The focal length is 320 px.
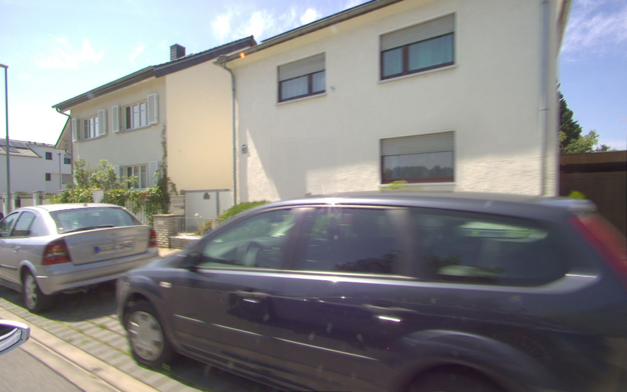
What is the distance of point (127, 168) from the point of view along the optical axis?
1627cm

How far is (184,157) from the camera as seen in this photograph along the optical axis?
14.9m

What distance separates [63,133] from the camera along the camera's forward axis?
32.9 meters

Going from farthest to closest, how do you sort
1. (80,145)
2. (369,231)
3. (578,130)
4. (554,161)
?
(578,130) → (80,145) → (554,161) → (369,231)

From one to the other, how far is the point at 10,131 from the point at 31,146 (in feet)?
130

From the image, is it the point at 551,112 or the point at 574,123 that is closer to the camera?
the point at 551,112

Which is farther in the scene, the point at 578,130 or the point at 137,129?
the point at 578,130

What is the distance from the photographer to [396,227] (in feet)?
5.96

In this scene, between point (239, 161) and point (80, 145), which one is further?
point (80, 145)

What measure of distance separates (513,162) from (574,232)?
6.75 m

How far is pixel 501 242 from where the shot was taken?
8.43 feet

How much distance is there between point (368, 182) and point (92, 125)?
57.2ft

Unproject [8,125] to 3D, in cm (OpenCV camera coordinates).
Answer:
(-1559, -375, 1640)

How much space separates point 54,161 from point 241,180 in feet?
162

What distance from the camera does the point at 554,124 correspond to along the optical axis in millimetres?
6843

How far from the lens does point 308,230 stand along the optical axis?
2.10m

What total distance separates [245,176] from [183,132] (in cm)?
506

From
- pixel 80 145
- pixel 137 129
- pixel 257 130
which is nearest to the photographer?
pixel 257 130

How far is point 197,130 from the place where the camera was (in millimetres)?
15571

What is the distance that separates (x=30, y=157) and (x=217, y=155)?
43958mm

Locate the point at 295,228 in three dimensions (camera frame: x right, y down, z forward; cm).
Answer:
(-13, 18, 221)

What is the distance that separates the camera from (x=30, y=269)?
172 inches

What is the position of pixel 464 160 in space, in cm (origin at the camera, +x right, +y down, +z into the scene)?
(368, -96, 783)
